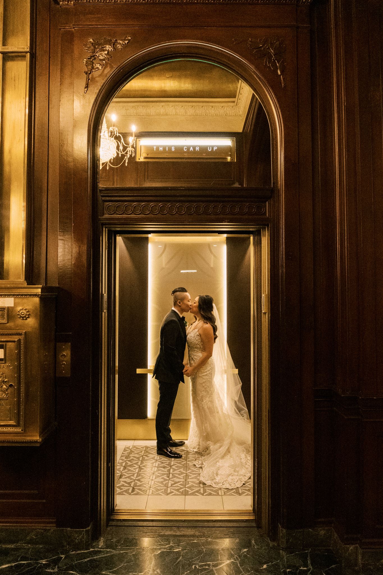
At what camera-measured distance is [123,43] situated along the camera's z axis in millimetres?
2789

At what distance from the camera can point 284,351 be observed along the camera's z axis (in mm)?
2684

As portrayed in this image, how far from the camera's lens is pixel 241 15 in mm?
2791

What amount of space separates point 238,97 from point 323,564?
3.48 meters

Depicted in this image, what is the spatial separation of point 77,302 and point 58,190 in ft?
2.80

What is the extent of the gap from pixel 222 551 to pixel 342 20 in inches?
153

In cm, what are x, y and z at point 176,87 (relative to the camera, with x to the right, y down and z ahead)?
(-12, -166, 304)

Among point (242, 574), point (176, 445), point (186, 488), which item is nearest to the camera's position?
point (242, 574)

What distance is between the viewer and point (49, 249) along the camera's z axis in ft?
9.11

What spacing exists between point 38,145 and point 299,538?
3456mm

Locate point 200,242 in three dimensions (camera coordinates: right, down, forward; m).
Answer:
(0.12, -0.62, 5.03)

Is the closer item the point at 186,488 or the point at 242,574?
the point at 242,574

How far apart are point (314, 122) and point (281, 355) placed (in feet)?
5.83

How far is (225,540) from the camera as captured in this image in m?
2.69

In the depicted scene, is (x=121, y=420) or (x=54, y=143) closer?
(x=54, y=143)

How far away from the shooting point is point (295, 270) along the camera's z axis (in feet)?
8.86

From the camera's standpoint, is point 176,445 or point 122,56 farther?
point 176,445

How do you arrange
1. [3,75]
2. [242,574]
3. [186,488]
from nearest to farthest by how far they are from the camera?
[242,574]
[3,75]
[186,488]

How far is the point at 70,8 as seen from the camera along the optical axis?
9.16 feet

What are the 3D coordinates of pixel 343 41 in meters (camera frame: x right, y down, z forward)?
(1.10, -1.78, 2.66)

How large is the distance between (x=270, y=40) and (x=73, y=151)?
1716 mm

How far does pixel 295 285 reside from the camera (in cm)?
270

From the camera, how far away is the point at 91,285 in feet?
8.96
